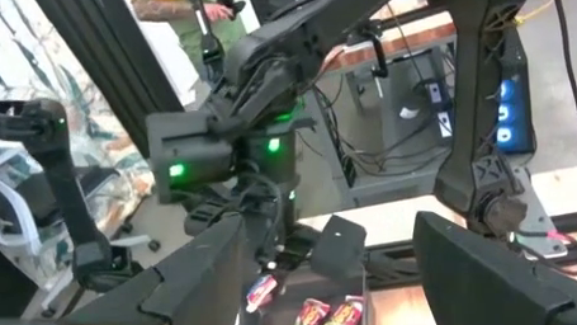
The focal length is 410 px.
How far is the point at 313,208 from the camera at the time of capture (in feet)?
6.927

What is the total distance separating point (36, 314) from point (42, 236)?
56.1cm

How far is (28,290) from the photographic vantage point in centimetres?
233.4

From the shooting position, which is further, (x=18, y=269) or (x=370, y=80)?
(x=370, y=80)

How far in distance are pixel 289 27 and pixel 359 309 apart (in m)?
0.391

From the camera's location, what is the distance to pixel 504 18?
403 millimetres

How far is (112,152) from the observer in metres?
2.953

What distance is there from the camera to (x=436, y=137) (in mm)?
1859

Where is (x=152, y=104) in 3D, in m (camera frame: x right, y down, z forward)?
(-1.056, -0.451, 3.253)

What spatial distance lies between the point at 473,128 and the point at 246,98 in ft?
0.895

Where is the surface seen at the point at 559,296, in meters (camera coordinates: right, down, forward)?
(0.042, 0.021, 0.062)

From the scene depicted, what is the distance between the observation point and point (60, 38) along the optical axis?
2846mm

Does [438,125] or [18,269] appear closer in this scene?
[438,125]

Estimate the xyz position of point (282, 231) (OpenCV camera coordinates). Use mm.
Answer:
(-6, 65, 389)

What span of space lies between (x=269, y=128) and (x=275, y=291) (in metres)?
0.186

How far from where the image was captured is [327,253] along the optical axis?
1.250 feet

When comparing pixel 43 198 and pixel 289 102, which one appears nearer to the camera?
pixel 289 102

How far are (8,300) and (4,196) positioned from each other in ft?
2.271

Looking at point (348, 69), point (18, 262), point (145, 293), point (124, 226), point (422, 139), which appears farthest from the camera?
point (124, 226)

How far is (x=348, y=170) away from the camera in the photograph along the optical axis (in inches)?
70.88

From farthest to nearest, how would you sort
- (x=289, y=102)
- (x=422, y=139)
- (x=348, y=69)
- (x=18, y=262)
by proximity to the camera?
1. (x=18, y=262)
2. (x=422, y=139)
3. (x=348, y=69)
4. (x=289, y=102)

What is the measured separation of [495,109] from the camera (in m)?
0.452

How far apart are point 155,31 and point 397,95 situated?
2.093 meters
